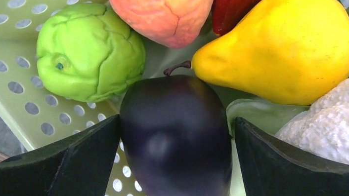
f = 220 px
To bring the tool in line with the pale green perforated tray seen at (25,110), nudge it left.
